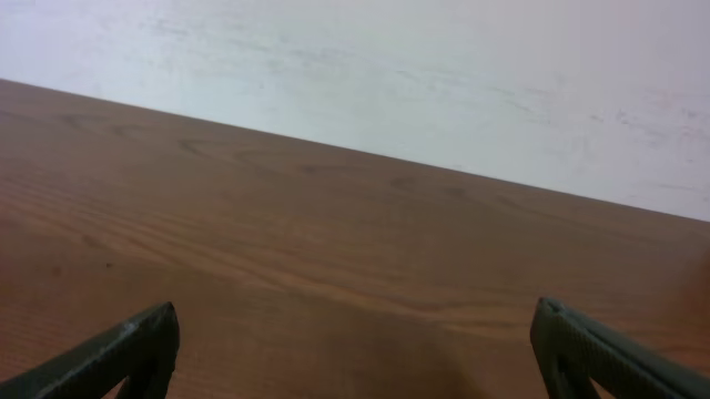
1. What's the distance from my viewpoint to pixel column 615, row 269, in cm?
43.1 centimetres
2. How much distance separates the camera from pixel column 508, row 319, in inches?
13.2 inches
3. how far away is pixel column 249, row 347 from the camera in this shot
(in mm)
271 millimetres
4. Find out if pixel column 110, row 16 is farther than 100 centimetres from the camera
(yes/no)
No
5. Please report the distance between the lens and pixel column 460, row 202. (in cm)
51.5 centimetres
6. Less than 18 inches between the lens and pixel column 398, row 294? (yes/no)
Yes
